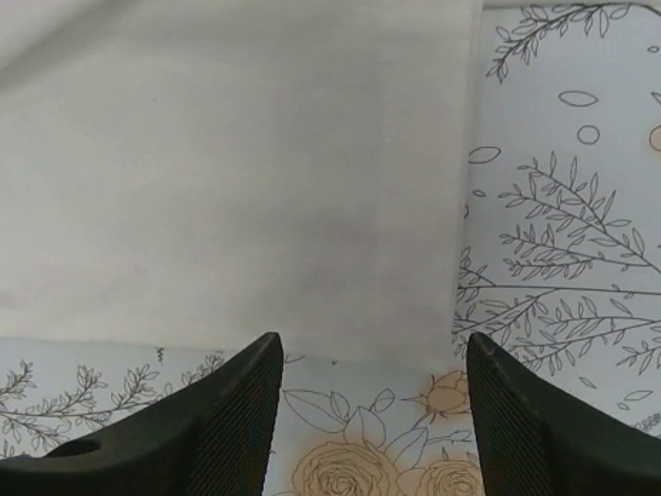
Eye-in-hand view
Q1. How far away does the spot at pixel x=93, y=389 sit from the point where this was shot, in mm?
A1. 211 millimeters

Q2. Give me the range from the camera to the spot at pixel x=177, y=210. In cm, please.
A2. 18.9 centimeters

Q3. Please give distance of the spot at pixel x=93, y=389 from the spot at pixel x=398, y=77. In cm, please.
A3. 15.5 centimeters

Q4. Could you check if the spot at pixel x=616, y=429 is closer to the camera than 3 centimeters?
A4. No

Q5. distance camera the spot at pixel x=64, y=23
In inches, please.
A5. 7.0 inches

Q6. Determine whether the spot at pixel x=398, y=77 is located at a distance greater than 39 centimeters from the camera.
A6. No

